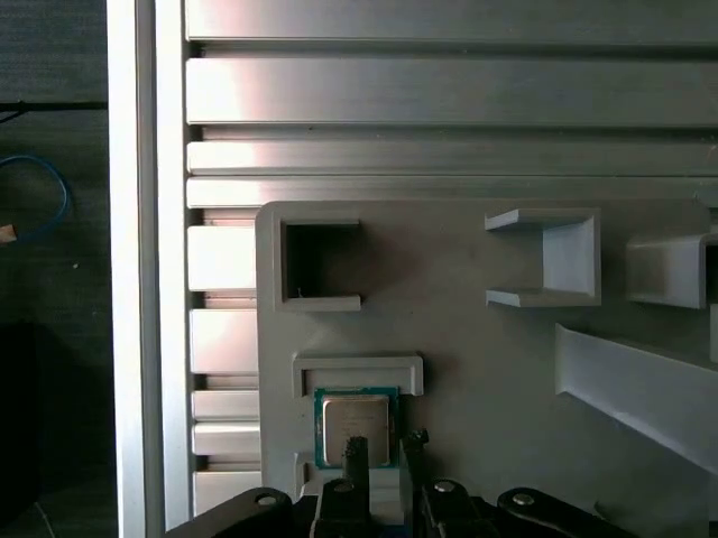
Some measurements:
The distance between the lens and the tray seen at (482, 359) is 21.1 centimeters.
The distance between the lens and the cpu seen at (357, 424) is 19.6 centimeters.
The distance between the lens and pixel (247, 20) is 21.1 centimeters.
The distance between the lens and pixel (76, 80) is 105.2 centimeters.
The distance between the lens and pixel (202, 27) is 21.0 centimeters.
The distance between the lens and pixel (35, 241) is 105.3 centimeters.
